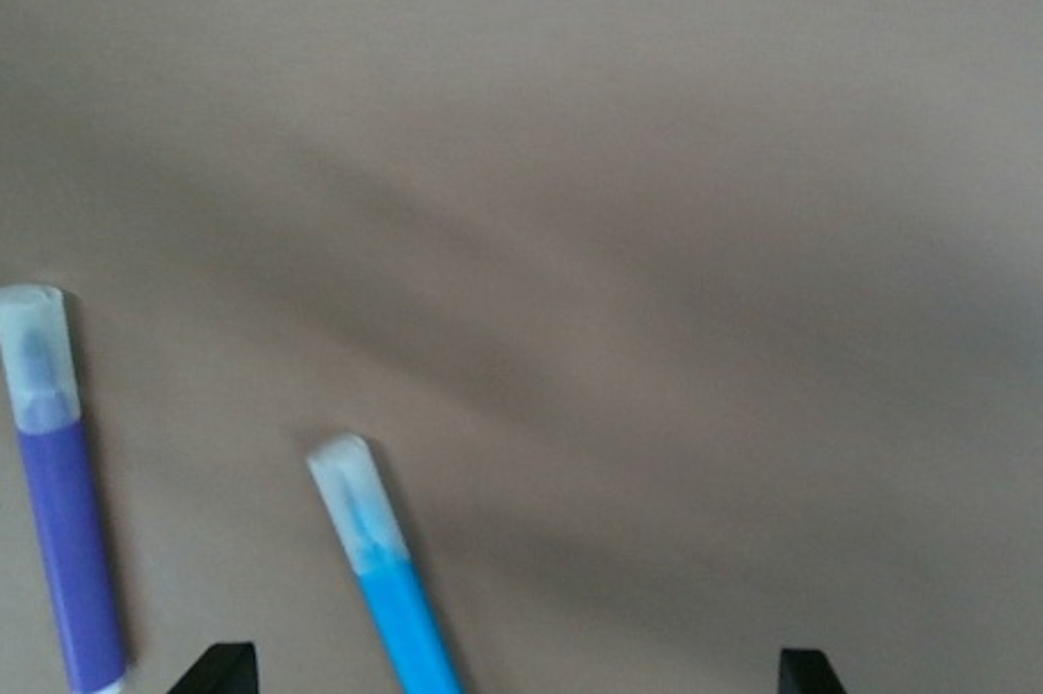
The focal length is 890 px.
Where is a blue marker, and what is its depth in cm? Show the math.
Position in the image: (405, 624)
Opposite edges: (384, 643), (437, 621)
Size in the image = √((437 - 384)² + (643 - 621)²) = 57 px
Real size ≈ 1.6 cm
Distance = focal length × real size / size in the image = 890 × 1.6 / 57 = 25.0 cm
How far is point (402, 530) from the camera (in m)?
0.242
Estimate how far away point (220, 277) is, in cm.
21.6
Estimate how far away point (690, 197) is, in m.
0.200
